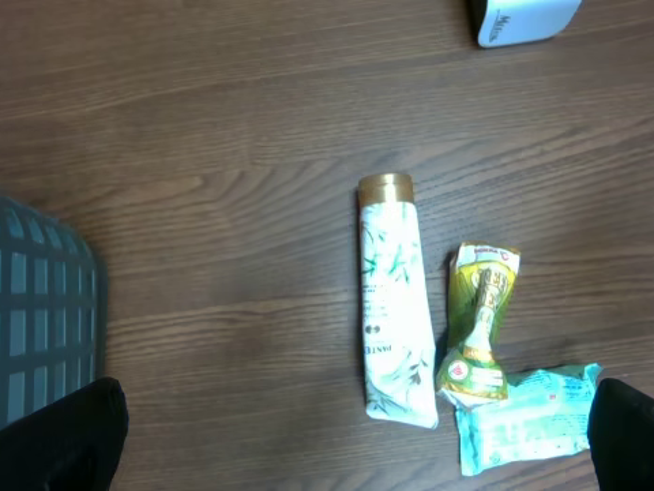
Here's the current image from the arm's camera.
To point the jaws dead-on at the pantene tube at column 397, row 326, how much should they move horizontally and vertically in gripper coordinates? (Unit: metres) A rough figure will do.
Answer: right by 0.04, down by 0.14
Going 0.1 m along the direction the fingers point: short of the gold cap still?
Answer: yep
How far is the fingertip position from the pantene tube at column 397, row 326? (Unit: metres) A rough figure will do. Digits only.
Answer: 0.27
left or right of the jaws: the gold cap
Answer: right
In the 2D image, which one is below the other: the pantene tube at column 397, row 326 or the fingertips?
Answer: the fingertips
